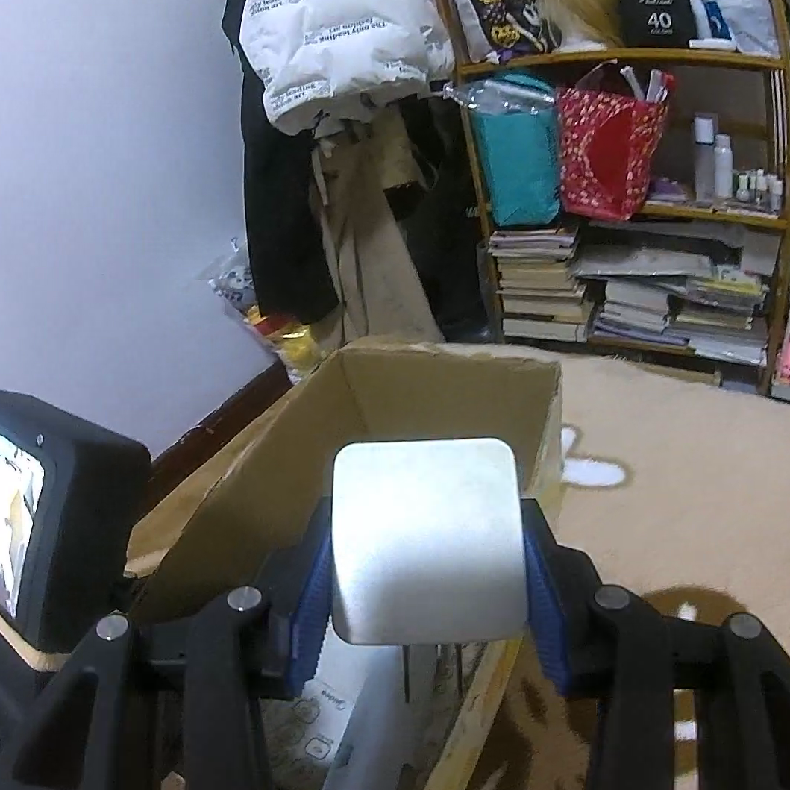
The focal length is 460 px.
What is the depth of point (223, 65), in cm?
87.8
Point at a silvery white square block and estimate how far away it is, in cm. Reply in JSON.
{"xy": [427, 531], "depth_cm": 9.8}
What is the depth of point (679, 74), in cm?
72.7
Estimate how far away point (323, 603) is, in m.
0.087
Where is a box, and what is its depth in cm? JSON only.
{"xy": [248, 504], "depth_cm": 22.0}
